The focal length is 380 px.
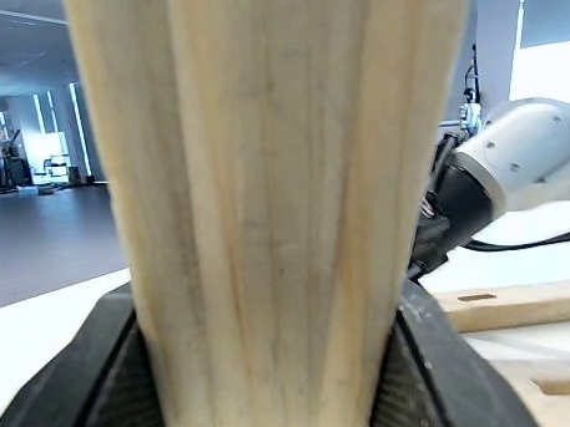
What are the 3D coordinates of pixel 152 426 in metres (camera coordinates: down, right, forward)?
(0.039, -0.024, 0.064)

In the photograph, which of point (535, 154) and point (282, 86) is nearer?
point (282, 86)

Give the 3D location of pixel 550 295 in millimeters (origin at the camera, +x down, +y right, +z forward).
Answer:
(68, 219, 311)

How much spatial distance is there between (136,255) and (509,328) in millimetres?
328

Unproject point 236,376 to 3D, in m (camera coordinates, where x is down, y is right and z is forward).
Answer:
(0.029, -0.009, 0.065)

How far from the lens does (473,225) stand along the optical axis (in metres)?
0.246

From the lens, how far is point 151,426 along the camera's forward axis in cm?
6.4

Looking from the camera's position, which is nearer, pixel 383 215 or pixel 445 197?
pixel 383 215

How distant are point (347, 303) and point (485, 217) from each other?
0.713 ft

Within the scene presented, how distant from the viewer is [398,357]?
0.061m

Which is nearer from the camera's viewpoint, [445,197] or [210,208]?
[210,208]

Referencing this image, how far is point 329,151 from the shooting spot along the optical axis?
0.055 meters

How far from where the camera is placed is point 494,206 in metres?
0.241

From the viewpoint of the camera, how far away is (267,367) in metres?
0.064

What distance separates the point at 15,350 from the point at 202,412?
311 millimetres

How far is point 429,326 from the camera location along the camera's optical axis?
6.3 cm

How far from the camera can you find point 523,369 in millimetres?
234

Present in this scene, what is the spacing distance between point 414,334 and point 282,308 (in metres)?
0.022

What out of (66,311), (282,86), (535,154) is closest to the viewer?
(282,86)

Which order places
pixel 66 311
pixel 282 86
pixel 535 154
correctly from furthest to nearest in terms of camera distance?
pixel 66 311 > pixel 535 154 > pixel 282 86

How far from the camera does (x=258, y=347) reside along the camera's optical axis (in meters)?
0.063

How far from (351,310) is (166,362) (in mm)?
34

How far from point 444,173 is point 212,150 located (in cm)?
22.8
